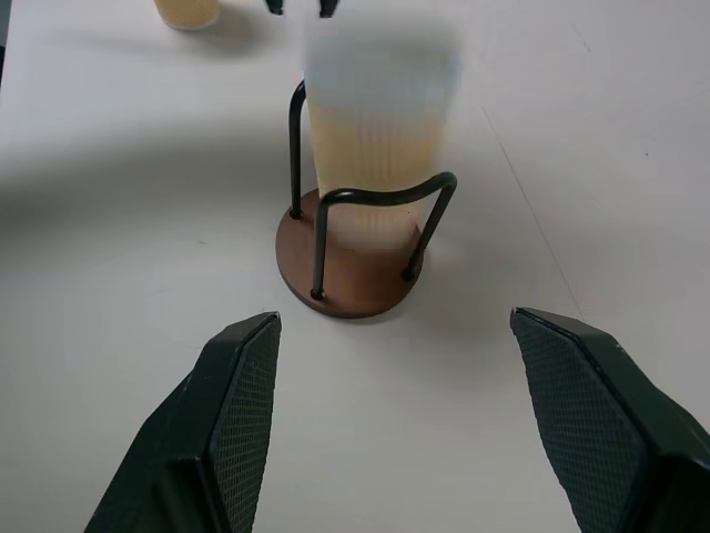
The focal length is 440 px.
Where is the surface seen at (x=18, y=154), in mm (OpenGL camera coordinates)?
(-239, 80, -312)

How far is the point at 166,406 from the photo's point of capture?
6.6 cm

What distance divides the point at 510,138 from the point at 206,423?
1.236 feet

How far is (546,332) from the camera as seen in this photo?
0.087 m

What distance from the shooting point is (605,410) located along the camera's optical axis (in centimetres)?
6.7

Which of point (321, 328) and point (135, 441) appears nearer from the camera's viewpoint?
point (135, 441)

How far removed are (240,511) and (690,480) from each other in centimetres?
6.5

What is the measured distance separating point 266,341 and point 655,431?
0.223 feet

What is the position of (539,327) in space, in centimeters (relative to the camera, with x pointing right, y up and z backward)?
(4.0, -1.3, -9.1)

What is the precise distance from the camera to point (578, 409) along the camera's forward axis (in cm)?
7.5

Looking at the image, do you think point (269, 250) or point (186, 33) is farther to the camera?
point (186, 33)

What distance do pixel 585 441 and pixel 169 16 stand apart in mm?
427

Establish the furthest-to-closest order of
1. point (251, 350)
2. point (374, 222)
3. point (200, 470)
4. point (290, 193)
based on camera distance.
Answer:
point (290, 193) → point (374, 222) → point (251, 350) → point (200, 470)

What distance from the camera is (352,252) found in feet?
0.986

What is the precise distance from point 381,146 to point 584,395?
146 mm

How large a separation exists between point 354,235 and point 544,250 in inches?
6.08

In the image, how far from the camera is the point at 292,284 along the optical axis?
0.285m

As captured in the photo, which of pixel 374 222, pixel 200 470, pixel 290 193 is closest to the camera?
pixel 200 470

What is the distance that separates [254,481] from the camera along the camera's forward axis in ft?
0.254

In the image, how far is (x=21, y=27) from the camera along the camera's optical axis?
14.23 inches

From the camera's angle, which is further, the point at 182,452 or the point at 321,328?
the point at 321,328

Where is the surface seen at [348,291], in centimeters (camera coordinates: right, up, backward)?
(0.0, -1.7, -28.9)

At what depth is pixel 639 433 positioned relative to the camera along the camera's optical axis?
61 millimetres
